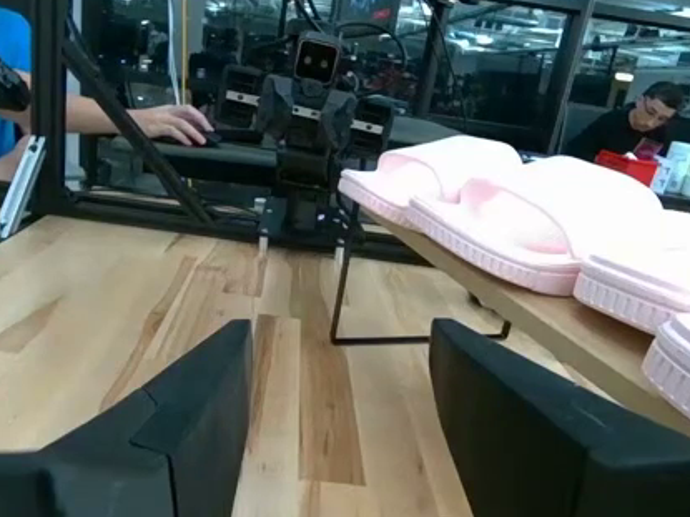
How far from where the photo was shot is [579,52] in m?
3.48

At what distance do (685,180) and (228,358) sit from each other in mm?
2910

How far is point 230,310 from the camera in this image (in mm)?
547

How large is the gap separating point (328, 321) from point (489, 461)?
483 mm

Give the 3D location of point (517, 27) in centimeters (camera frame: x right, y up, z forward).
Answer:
(106.1, 143.3, 339.9)

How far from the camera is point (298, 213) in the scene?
75.9cm

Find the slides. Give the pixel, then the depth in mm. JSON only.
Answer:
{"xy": [554, 213], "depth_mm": 306}

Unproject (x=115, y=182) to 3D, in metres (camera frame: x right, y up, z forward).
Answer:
(-0.372, 0.124, 0.840)

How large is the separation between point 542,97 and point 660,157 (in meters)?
1.16

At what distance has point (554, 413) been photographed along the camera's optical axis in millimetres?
70

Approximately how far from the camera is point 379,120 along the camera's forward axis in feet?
1.95

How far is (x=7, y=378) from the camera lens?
37.6 cm

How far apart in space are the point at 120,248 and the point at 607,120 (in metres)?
3.00

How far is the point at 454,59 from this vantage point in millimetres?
3436

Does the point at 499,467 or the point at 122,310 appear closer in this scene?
the point at 499,467

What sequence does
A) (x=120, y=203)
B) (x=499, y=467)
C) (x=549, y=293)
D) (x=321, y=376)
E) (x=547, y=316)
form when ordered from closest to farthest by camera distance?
(x=499, y=467) → (x=547, y=316) → (x=549, y=293) → (x=321, y=376) → (x=120, y=203)

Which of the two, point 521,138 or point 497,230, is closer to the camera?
point 497,230

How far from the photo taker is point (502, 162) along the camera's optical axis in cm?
40.6
